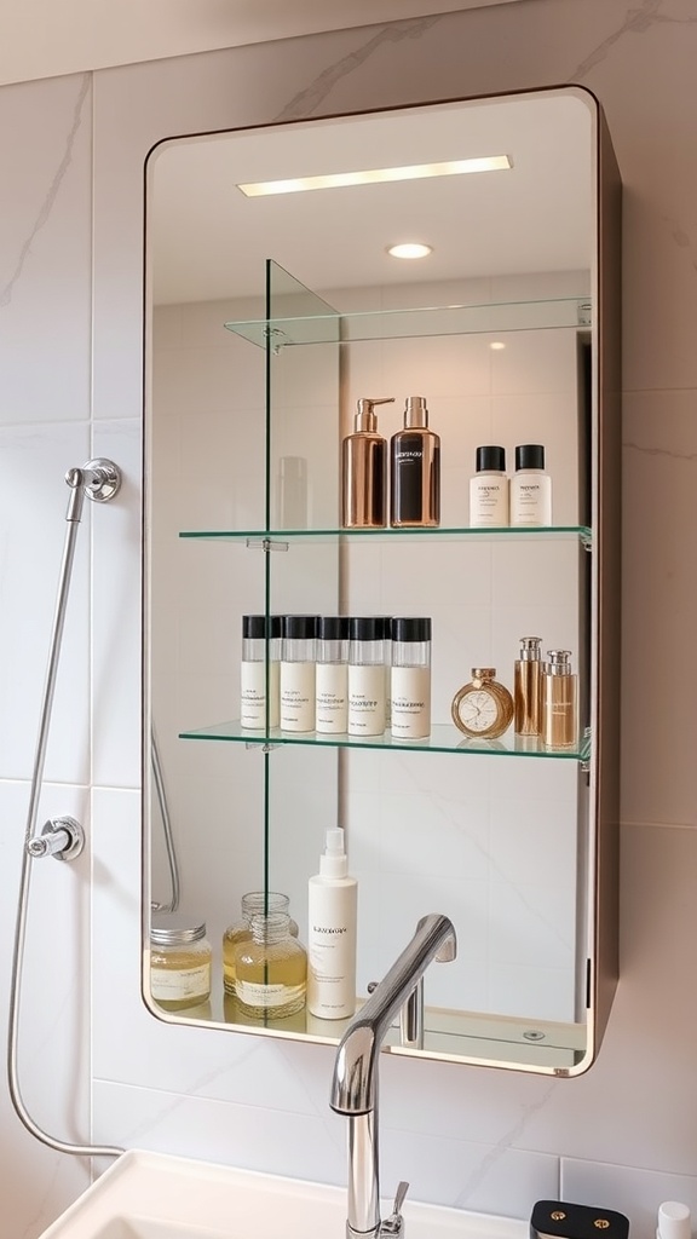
Could you tell me whether the glass jar with yellow liquid near x=270, y=969 would fit into a gap 0.09 meters wide? (yes/no)
Yes.

Quick check: width of the gold pump bottle near x=364, y=471?
It measures about 0.04 meters.

Is the white bottle with black cap near x=410, y=676's width under 0.046 meters? (yes/no)
Yes.

Width of the gold perfume bottle near x=559, y=702 please.
Close to 0.03 meters.

Measure the width of the bathroom mirror cabinet near x=284, y=548 from the image.
Probably around 0.44 meters.

Can u tell how long the small white bottle near x=333, y=933 is
Maybe 0.18 meters.

Not the pixel distance, the real one: how far is the glass jar with yellow liquid near x=270, y=969 from the small white bottle near x=333, y=933?
That's roughly 0.07 meters.

